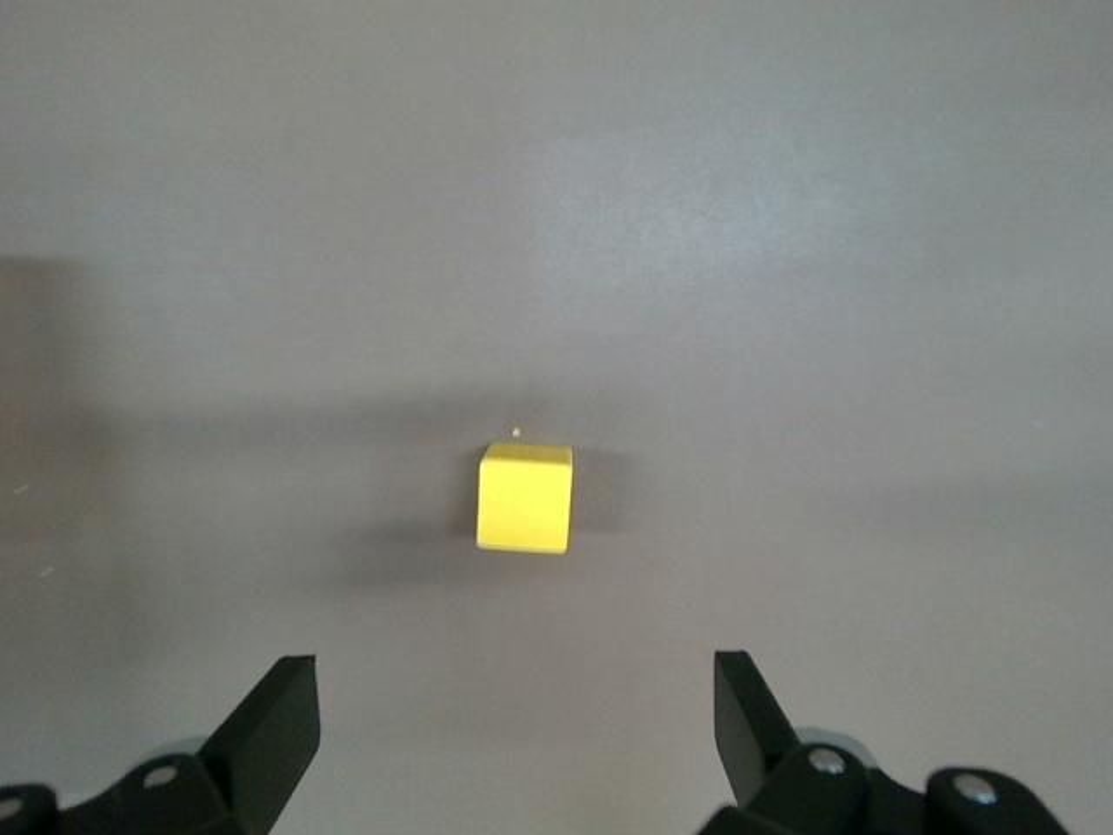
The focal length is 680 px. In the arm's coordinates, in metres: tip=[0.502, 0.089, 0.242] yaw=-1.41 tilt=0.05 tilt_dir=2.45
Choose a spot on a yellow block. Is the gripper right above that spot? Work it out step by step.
Yellow block: pixel (524, 477)
Going straight down, the gripper lands at: (550, 481)
Offset right in the picture ≈ -0.014 m
Offset up in the picture ≈ 0.002 m
Picture right, in the arm's axes = (cos(yaw), sin(yaw)) = (cos(-1.41), sin(-1.41)) = (0.160, -0.987)
Picture up, in the arm's axes = (-sin(yaw), cos(yaw)) = (0.987, 0.160)
Move = offset right * picture right + offset up * picture up = -0.014 * (0.160, -0.987) + 0.002 * (0.987, 0.160) = (0.000, 0.014) m
Target = tip + move = (0.502, 0.089) + (0.000, 0.014) = (0.502, 0.103) m
Distance to move = sqrt(0.000^2 + 0.014^2) = 0.014 m
Lined up (within 0.02 m)? 0.014 < 0.02, so yes
